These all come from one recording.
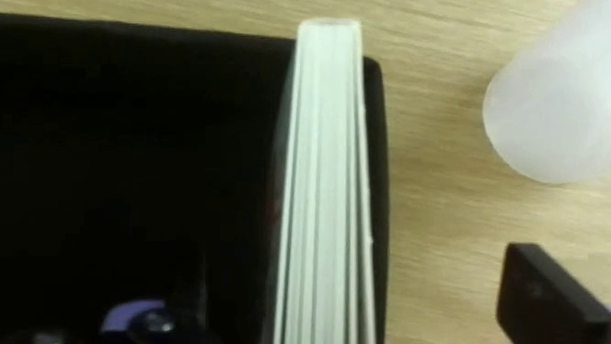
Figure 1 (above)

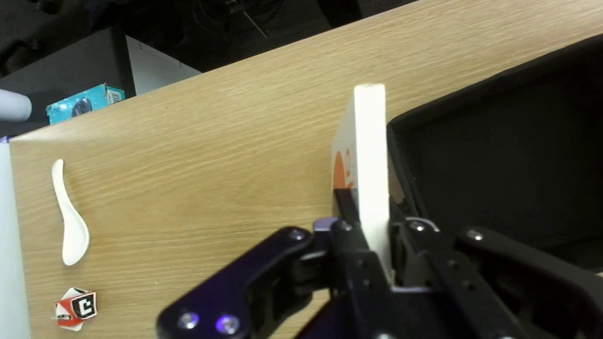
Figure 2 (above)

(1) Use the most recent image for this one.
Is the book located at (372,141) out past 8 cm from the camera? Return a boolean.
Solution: True
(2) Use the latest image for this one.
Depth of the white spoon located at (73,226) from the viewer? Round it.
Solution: 44 cm
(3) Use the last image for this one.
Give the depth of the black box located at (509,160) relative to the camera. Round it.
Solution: 29 cm
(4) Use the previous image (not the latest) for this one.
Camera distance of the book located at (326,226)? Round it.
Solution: 14 cm
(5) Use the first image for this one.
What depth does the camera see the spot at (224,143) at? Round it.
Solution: 25 cm
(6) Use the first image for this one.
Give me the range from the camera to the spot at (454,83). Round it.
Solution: 27 cm
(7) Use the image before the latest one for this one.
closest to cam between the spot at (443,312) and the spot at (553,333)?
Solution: The spot at (553,333)
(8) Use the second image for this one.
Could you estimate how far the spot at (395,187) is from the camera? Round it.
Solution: 30 cm
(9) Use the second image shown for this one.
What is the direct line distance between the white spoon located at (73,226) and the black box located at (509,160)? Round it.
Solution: 49 cm
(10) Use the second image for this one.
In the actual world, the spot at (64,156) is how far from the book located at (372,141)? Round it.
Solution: 47 cm
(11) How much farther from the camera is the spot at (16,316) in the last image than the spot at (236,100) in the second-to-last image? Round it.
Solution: 25 cm
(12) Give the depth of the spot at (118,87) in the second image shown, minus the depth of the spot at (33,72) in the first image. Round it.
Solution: 52 cm
